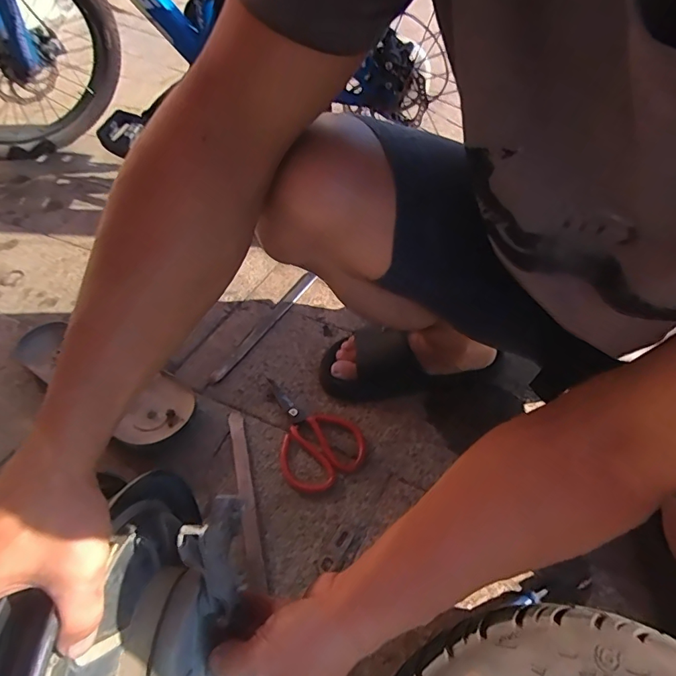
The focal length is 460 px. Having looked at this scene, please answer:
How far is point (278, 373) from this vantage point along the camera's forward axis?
68.0 cm

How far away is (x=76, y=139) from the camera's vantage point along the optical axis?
1162 millimetres

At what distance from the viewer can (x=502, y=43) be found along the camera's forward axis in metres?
0.209

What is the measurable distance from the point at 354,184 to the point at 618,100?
155 millimetres

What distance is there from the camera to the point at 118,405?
27.4 centimetres

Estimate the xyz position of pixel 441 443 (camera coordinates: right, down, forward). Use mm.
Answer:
(133, 135, 587)

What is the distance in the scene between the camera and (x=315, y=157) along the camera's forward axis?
0.998ft

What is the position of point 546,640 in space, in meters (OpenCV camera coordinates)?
(0.167, 0.242, 0.368)

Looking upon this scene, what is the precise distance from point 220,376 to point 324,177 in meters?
0.439

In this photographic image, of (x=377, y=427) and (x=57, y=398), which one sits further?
(x=377, y=427)

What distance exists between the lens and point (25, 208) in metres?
0.995

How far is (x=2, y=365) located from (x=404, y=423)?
61.8 cm

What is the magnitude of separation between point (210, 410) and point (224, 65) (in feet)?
1.556

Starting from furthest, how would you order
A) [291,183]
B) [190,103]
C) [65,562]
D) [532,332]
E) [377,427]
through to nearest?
[377,427] > [532,332] > [291,183] > [190,103] > [65,562]

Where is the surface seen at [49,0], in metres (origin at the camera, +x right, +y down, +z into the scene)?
(-0.606, -0.709, 0.962)

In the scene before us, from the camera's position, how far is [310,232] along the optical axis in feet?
1.081

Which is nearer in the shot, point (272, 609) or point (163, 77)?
point (272, 609)

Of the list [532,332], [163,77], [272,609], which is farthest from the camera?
[163,77]

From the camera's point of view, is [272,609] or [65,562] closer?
[65,562]

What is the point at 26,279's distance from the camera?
32.82 inches

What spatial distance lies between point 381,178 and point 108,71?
1135mm

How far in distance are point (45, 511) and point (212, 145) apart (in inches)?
8.77

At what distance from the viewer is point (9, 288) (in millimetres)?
814
